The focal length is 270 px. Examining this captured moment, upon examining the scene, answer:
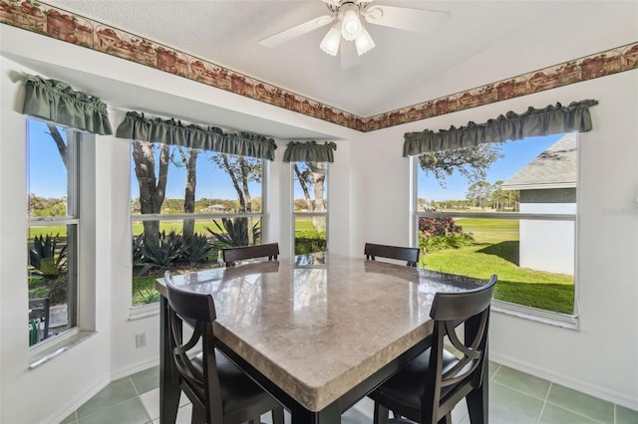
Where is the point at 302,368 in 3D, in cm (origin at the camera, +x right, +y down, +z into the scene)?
(-4, 40, 68)

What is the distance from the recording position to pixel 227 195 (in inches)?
117

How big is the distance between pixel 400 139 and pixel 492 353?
90.3 inches

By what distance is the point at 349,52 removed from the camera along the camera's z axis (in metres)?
1.70

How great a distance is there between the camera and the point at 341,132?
3160 mm

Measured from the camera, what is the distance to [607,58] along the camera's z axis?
1.91m

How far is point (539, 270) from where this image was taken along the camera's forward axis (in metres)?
2.34

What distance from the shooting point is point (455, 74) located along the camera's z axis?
2.64 metres

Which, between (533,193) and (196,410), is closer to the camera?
(196,410)

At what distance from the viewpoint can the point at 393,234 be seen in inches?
125

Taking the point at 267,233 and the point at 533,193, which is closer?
the point at 533,193

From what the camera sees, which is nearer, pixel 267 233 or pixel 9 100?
pixel 9 100

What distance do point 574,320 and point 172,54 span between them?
364 centimetres

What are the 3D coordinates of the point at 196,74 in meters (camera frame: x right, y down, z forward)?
(-0.92, -1.04, 2.03)

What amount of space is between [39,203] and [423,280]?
248cm

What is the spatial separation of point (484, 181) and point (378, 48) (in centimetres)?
159

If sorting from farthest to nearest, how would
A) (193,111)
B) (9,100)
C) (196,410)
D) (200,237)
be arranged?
1. (200,237)
2. (193,111)
3. (9,100)
4. (196,410)

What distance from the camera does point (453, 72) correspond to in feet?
8.68

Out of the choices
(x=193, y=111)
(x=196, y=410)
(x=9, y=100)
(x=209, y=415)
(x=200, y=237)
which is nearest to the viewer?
(x=209, y=415)

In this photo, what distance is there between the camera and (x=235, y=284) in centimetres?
144

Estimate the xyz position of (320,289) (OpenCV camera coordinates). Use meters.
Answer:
(0.01, 0.39, 1.37)

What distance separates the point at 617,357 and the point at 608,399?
0.99 feet

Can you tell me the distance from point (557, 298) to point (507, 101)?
173 centimetres
